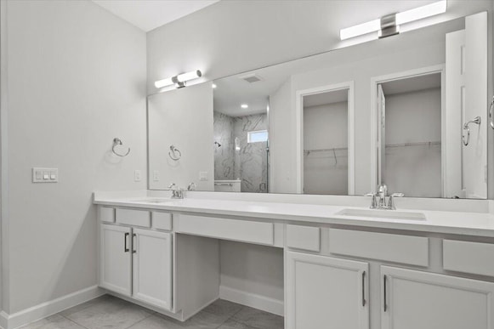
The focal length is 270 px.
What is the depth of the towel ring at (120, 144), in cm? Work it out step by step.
Edge pixels: (112, 139), (129, 154)
Physical size ≈ 20.5 cm
Size in the image = √((129 − 112)² + (154 − 139)²) = 23 px
Depth = focal length × physical size / size in the image = 270 × 20.5 / 23 = 240.7 cm
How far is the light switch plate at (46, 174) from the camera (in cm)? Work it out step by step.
Edge pixels: (32, 175), (58, 175)
Physical size ≈ 19.2 cm
Size in the image = 58 − 32 = 26 px
Depth = focal length × physical size / size in the image = 270 × 19.2 / 26 = 199.4 cm
